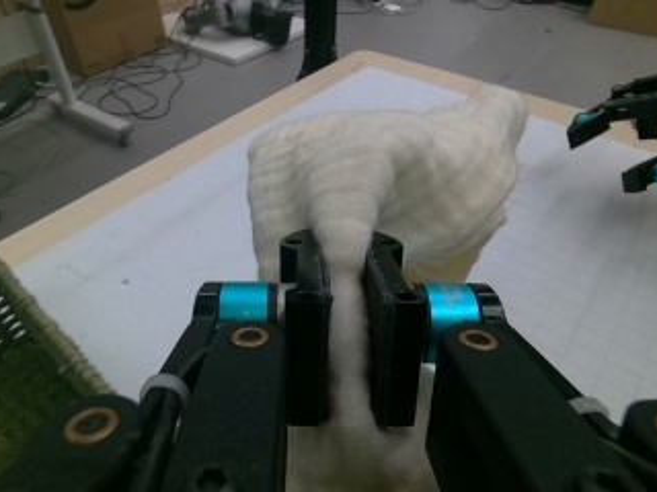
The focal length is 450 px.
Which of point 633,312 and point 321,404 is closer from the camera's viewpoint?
point 321,404

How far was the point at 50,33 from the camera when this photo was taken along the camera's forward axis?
1582 mm

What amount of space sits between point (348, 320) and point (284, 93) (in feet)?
2.061

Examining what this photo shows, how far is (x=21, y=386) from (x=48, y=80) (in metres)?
2.266

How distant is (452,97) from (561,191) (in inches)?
9.11

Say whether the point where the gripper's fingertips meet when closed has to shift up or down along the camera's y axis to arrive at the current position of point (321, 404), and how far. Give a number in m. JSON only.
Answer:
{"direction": "down", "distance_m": 0.023}

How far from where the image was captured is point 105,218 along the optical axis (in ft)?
1.420

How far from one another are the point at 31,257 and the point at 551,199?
0.519 metres

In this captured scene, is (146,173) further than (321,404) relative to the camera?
Yes

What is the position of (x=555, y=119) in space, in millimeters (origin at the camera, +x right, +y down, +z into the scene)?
(298, -167, 610)

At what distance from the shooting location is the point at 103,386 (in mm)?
179

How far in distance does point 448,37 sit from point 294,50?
0.889 meters

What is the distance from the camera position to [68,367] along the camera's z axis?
7.87 inches

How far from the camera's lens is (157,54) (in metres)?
2.328

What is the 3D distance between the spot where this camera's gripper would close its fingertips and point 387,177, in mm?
36

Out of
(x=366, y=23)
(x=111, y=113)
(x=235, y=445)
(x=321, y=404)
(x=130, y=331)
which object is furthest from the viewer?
(x=366, y=23)

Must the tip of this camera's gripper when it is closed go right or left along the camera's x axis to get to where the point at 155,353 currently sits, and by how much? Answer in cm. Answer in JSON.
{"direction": "left", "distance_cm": 13.1}

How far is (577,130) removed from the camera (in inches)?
17.88

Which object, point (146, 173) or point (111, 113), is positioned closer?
point (146, 173)

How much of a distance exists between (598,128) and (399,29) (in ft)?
8.182

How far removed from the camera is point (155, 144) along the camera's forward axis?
1691 millimetres

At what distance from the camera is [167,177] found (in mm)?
498

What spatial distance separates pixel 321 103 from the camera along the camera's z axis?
0.623m

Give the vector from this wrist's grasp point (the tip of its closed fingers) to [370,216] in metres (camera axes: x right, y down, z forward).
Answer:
(0.010, -0.015, 0.000)

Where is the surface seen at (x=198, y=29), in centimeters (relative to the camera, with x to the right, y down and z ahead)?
(-73.5, -121.8, 244.4)

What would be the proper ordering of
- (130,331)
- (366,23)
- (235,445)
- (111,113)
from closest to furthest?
(235,445), (130,331), (111,113), (366,23)

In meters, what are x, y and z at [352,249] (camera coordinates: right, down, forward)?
(0.005, 0.001, 0.102)
